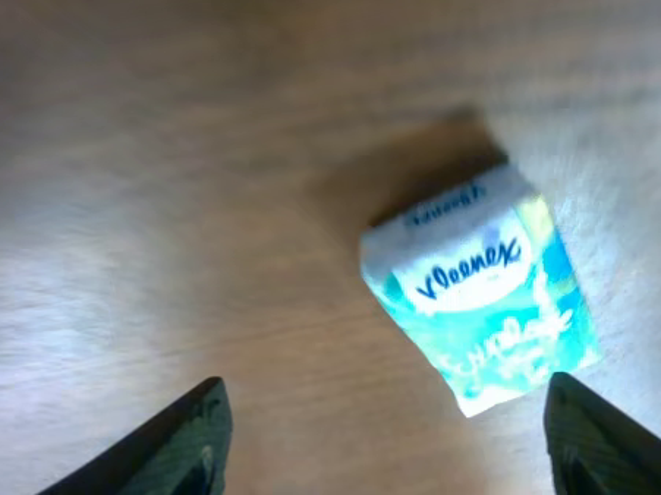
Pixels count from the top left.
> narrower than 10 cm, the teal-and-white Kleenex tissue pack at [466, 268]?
Yes
